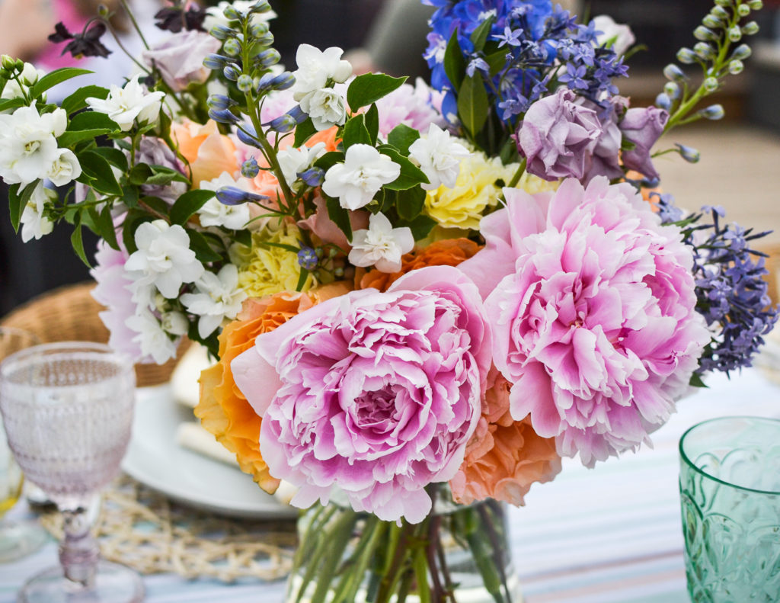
1. What distance is the white plate at column 189, row 465 from the camera at? Report lengths in millimetres. Digits only.
1068
2. Let me know how far beyond the point at column 380, row 170 the woven placemat at column 184, row 537 sits along the viewing direction. Report lengths in millimetres. Digits only.
311
3. Does the camera see the goblet stem at column 78, row 546 at a greater distance than the point at column 492, row 49?
yes
4. I'm wondering how far the goblet stem at column 78, row 546 is from the white plate at column 189, row 465. Report lengths in millimetres. Digits only.
161
5. distance from camera to the ruffled pink peony bloom at column 590, row 314? Report lengths in millimetres. Digits only.
699
6. What's the distance to the point at column 382, row 489 from the camera position? Report lengths in millimetres. Digits only.
698
7. Could you tell me how far apart the woven placemat at column 184, row 537 and the point at column 380, row 170 really are? Report lengths in millimetres. Digits only.
435
